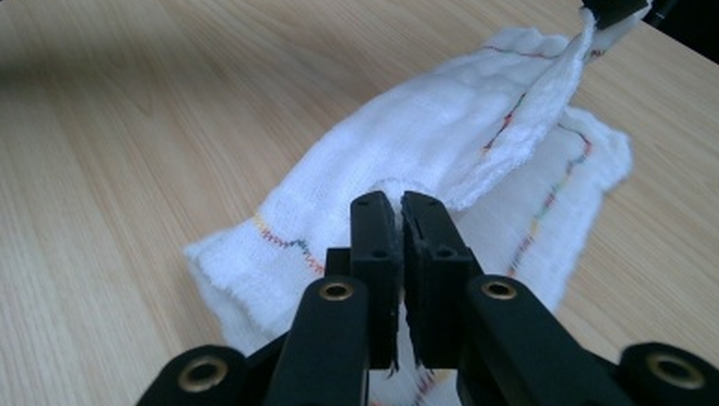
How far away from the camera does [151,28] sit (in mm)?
278

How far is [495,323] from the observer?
0.200 ft

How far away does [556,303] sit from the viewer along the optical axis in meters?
0.198

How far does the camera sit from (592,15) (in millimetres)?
194

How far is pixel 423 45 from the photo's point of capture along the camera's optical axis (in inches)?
12.63

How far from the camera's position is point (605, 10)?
19.6cm

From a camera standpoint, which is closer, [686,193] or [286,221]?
[286,221]

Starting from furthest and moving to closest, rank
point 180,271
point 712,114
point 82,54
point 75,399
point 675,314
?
point 712,114
point 82,54
point 675,314
point 180,271
point 75,399

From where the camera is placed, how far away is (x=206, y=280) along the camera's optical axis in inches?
6.83

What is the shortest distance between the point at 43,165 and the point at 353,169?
15.4 cm

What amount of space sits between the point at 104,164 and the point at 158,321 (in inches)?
3.66

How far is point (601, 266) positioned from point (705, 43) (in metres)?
1.984

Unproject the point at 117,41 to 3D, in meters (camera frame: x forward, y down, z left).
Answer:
(0.265, -0.107, 0.161)

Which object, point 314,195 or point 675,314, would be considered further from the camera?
point 675,314

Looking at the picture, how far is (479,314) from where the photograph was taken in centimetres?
6.4

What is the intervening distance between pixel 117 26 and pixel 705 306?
1.304 ft

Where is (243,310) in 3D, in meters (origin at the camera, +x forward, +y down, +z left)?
(0.166, 0.044, 0.047)

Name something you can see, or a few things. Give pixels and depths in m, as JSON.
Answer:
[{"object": "towel", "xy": [414, 132], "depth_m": 0.202}]
